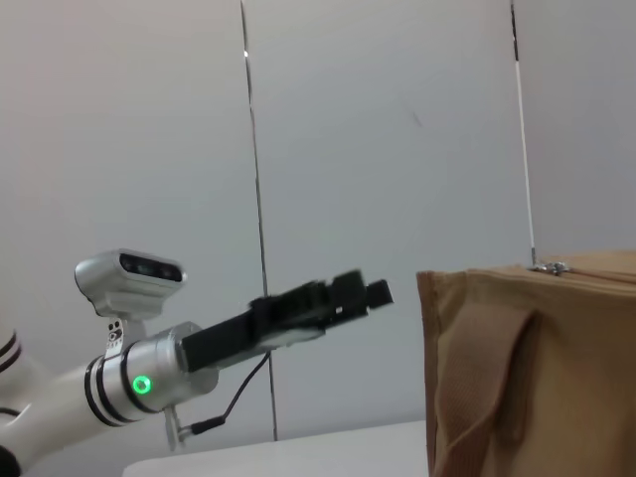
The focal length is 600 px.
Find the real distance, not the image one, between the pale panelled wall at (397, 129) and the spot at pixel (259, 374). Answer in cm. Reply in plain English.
Looks like 38.8 cm.
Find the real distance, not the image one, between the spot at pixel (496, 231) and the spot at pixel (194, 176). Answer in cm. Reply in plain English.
Looks like 43.4 cm.
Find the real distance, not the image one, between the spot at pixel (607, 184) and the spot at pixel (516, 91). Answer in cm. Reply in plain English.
Looks like 21.0 cm.
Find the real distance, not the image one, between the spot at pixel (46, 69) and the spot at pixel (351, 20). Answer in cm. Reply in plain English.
Looks like 40.3 cm.
